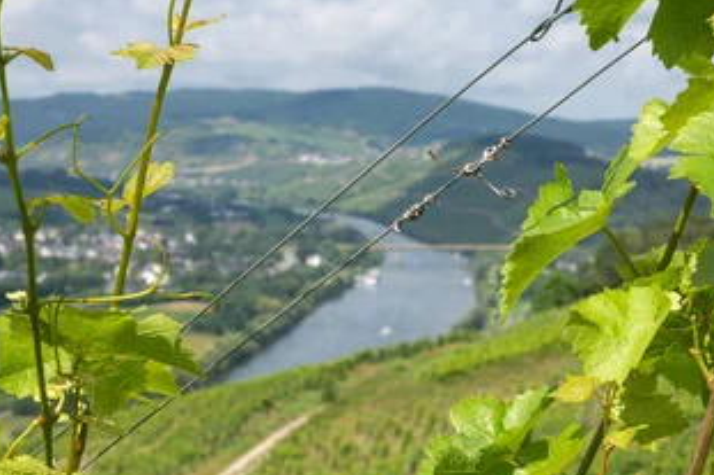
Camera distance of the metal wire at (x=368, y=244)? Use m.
0.961

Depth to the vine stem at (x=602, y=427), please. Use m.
0.938

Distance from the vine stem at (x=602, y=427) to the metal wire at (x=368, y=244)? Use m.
0.153

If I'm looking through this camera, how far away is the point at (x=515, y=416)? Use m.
0.951

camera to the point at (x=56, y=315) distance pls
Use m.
0.928

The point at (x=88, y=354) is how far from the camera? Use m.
0.934

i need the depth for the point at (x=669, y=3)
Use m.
0.936

